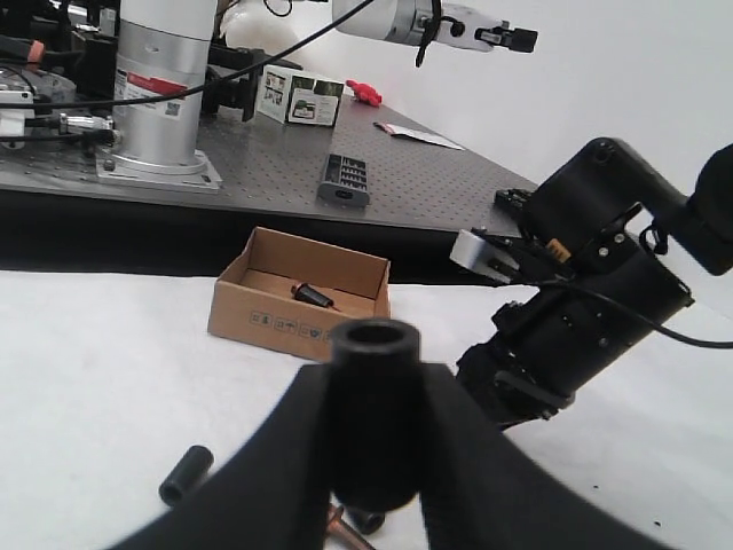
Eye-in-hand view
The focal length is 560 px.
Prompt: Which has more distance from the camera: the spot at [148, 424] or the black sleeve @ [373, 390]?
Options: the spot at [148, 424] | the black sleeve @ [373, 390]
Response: the spot at [148, 424]

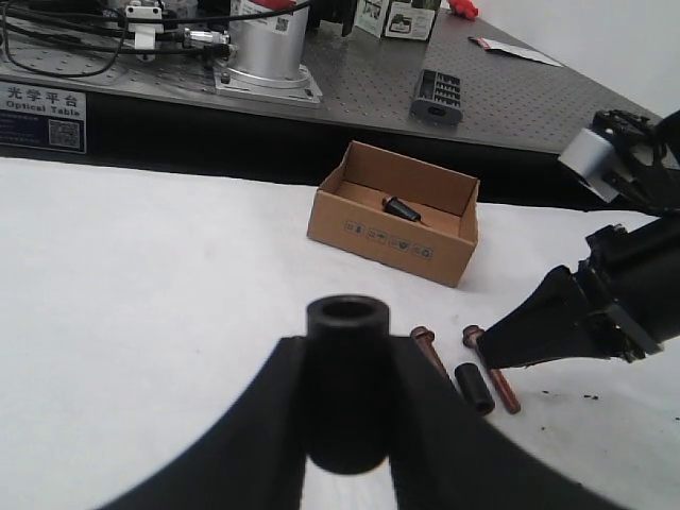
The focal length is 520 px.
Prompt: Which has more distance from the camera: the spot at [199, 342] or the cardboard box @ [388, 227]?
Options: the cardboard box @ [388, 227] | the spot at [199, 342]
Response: the cardboard box @ [388, 227]

